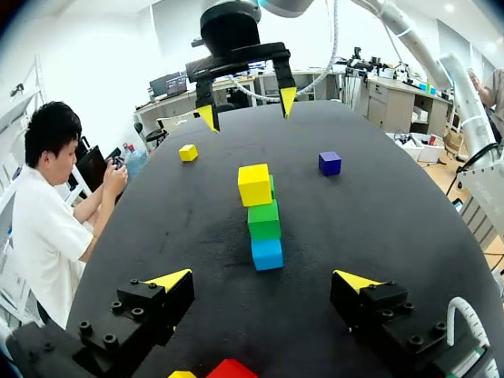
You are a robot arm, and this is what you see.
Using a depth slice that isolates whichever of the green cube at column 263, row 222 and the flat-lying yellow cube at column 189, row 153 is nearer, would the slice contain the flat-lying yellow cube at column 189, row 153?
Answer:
No.
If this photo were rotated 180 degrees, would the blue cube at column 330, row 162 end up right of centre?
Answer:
No.
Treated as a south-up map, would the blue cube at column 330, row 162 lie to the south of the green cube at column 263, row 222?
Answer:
Yes.
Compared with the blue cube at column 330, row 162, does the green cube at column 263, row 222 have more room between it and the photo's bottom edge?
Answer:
No.
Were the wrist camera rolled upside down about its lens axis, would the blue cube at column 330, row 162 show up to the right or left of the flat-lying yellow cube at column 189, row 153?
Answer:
Left.
